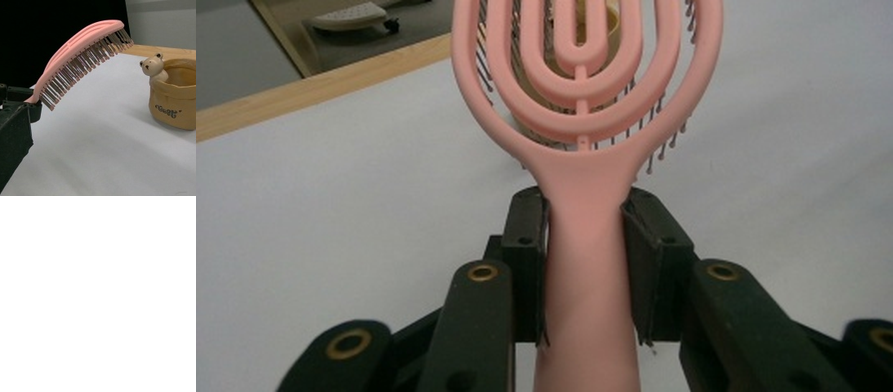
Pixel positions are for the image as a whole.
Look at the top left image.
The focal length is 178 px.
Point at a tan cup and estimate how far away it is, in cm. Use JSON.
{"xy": [180, 96], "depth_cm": 21.4}
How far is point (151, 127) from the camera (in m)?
0.271
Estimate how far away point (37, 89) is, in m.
0.185
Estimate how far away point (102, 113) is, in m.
0.327
